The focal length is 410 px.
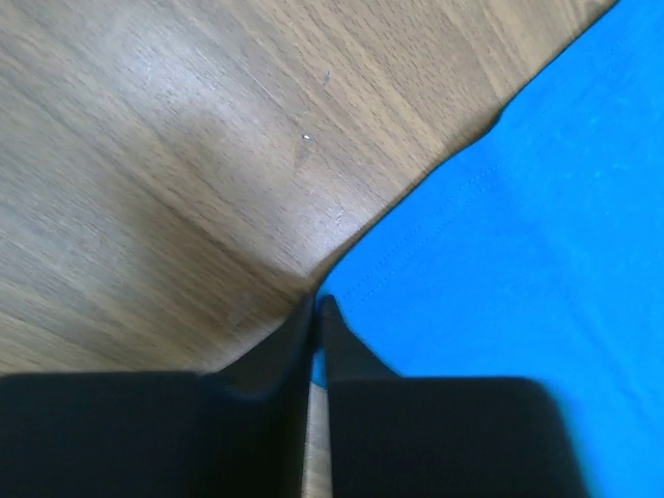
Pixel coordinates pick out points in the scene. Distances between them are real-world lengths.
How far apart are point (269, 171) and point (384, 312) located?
7.1 cm

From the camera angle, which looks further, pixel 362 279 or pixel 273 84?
pixel 362 279

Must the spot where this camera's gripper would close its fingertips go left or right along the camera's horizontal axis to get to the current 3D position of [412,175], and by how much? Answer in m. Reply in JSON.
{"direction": "right", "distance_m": 0.036}

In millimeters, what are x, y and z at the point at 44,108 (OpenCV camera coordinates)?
(-80, -40, 111)

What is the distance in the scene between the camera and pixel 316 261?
15.0 cm

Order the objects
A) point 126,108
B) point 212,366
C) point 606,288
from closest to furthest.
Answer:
point 126,108, point 212,366, point 606,288

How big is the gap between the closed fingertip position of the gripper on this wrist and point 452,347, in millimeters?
70

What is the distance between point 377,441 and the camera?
0.030m

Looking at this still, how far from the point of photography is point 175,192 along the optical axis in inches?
5.02

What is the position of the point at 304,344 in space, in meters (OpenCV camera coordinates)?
(-0.007, 0.022, 0.097)

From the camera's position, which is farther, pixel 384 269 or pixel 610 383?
pixel 610 383

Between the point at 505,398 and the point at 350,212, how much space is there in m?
0.122

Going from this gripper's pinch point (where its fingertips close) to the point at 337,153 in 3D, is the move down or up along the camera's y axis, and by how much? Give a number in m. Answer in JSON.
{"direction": "up", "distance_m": 0.054}

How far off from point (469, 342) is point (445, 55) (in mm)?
120

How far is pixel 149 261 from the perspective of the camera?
129 millimetres

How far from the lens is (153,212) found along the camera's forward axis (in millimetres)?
126

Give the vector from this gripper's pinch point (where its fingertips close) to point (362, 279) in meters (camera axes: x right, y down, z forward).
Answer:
(0.017, -0.009, 0.007)

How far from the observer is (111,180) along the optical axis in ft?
0.395

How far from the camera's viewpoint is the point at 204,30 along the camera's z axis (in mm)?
120

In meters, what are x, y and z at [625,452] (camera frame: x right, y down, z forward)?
(0.181, 0.124, 0.251)

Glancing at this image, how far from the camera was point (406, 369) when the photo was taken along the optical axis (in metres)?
0.173

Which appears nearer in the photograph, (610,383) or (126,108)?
(126,108)

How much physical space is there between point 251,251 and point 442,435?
4.62 inches

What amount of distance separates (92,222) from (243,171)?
4.8 cm

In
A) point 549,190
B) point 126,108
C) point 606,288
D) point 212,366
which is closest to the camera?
point 126,108

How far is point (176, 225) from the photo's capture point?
0.425 ft

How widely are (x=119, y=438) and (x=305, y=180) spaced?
11.8 centimetres
